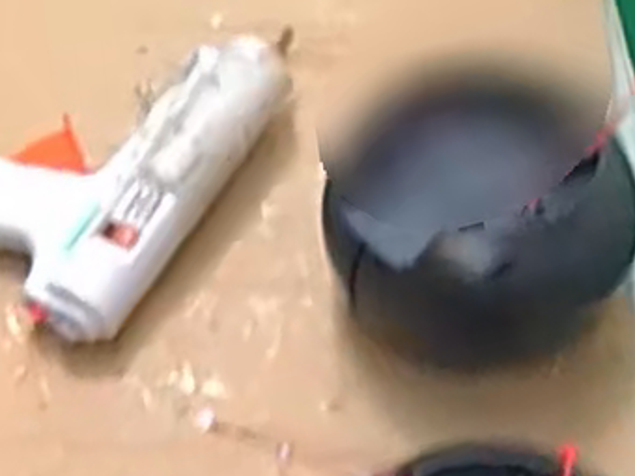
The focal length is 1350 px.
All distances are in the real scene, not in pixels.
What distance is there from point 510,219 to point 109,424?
0.194m

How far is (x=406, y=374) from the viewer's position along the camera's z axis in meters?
0.593

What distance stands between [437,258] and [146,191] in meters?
0.149

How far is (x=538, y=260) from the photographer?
0.551 metres

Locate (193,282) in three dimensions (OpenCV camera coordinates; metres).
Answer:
(-0.059, 0.021, 0.636)

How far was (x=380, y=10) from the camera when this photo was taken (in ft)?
2.518

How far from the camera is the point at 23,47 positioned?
0.781 meters

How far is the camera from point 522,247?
21.50 inches

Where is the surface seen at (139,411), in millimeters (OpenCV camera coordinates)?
(-78, 76, 589)

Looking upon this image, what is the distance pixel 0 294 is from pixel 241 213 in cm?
12.3

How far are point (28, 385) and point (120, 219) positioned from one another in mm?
85

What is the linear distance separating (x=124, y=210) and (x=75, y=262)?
0.116ft

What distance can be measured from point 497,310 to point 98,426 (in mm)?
179

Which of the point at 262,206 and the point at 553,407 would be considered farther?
the point at 262,206

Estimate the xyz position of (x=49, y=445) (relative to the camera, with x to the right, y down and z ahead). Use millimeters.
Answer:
(-116, 90, 581)

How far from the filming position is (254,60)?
2.169ft

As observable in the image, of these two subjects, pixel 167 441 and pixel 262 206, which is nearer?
pixel 167 441

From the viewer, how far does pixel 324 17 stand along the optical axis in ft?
2.520

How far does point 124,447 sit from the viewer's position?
1.903ft

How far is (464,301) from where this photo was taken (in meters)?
0.553
